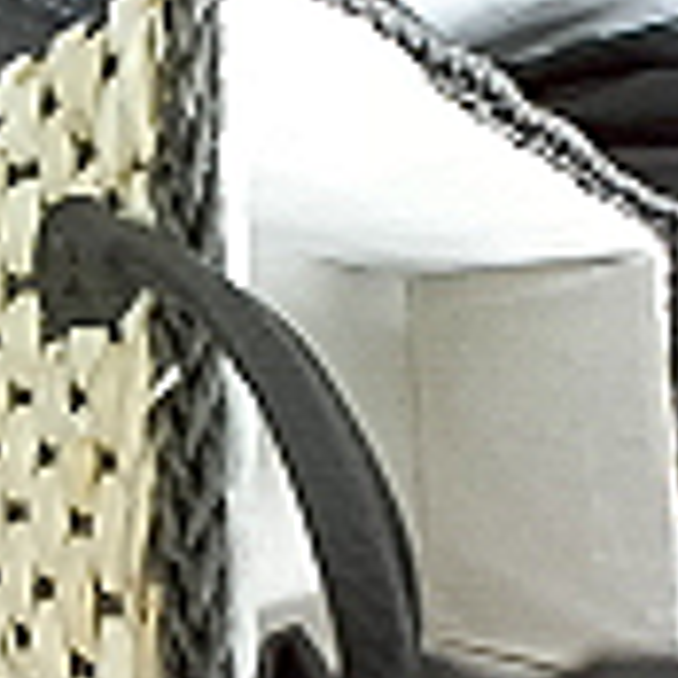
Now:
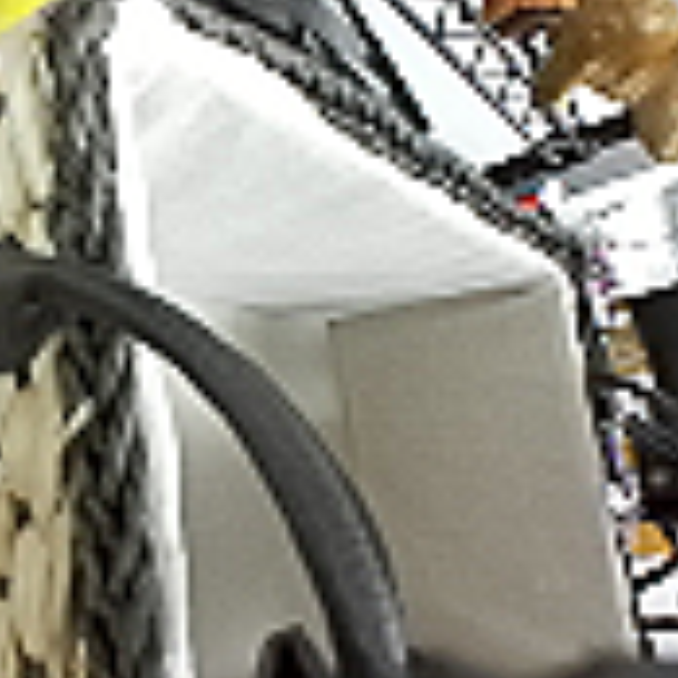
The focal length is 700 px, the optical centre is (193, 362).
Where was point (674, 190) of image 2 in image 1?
out of view
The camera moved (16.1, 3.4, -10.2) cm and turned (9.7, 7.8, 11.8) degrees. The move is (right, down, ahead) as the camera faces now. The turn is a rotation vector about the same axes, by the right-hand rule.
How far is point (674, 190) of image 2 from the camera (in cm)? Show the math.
Same point in image 1: out of view, so can't triangulate
Depth ~ 198.4 cm
